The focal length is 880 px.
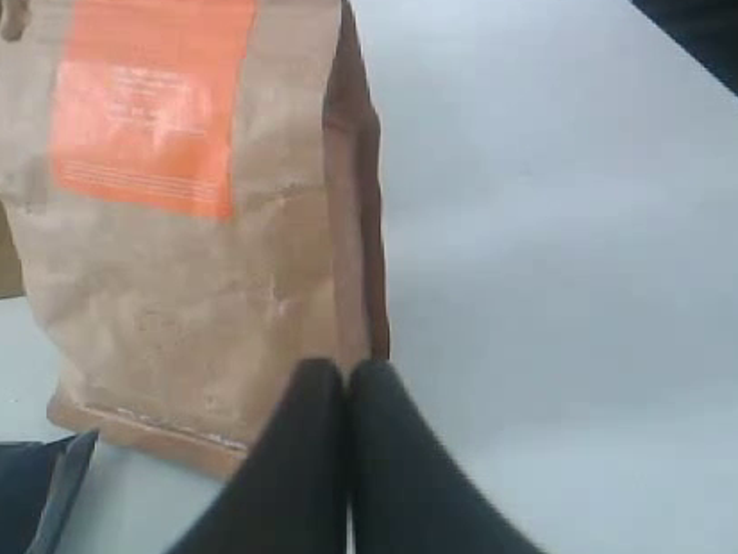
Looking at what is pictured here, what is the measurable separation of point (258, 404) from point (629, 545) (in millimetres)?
127

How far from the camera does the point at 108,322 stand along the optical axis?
31.8cm

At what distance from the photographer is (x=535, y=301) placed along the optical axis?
375 millimetres

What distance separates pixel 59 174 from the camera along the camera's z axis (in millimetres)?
288

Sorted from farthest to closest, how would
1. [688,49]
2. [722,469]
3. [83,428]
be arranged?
[688,49] → [83,428] → [722,469]

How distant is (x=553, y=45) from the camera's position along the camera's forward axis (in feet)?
1.771

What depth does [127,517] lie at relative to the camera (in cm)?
33.4

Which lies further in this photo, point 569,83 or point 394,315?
point 569,83

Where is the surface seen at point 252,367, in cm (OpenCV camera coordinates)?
(-3.9, 3.0, 29.6)

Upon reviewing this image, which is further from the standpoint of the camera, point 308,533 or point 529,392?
point 529,392

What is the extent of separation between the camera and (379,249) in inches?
12.15

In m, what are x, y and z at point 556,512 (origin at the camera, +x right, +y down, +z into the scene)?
(0.061, 0.076, 0.302)

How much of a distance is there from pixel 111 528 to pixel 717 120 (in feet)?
1.133

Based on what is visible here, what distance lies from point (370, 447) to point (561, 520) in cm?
22.2

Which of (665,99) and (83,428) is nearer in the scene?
(83,428)

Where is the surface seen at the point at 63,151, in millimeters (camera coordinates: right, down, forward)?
(-100, -41, 284)

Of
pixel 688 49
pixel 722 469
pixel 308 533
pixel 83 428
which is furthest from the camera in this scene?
pixel 688 49

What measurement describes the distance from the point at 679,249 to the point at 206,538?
1.141 feet

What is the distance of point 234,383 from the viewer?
0.304 meters

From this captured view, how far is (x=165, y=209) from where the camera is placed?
0.274 meters

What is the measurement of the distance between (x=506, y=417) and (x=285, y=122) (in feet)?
0.490

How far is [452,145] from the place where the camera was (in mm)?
470

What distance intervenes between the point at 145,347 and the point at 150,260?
4.2cm
